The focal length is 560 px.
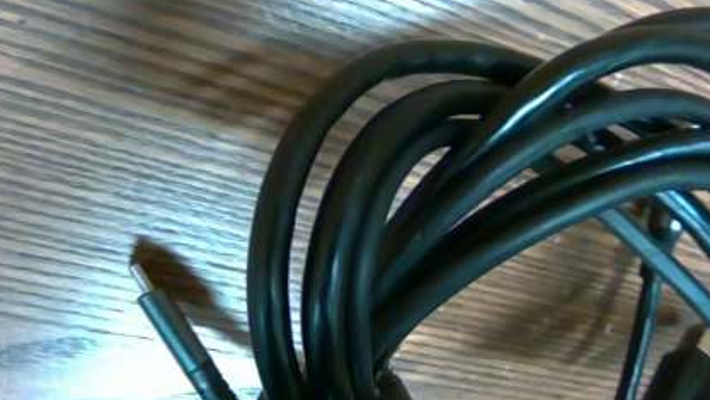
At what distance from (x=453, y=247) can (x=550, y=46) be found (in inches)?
2.97

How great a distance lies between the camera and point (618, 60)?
0.079 meters

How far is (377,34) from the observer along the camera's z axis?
0.122 m

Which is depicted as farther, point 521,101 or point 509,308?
point 509,308

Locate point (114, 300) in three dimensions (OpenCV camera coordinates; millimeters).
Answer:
(-59, 25, 134)

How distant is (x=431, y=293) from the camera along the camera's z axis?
0.078 meters

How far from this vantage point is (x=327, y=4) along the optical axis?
0.117 metres

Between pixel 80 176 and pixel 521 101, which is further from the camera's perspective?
pixel 80 176

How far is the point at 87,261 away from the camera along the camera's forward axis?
0.129 meters

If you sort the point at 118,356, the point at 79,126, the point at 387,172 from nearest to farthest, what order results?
the point at 387,172 → the point at 79,126 → the point at 118,356

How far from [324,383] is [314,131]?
3.4 cm

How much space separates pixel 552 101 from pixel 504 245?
21 mm

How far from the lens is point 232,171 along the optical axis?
12.7 centimetres

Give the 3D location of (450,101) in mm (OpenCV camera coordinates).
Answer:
(14, -14, 80)

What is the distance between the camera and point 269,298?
7.5 centimetres

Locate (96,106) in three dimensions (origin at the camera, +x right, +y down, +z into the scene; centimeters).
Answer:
(-5.5, -2.0, 11.6)

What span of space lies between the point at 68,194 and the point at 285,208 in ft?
0.236

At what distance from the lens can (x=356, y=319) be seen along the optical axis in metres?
0.072

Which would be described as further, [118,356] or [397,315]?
[118,356]

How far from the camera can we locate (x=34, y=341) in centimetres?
13.4

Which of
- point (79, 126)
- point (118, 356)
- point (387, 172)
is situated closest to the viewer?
point (387, 172)

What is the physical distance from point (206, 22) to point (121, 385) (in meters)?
0.096

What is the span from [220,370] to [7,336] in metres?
0.052
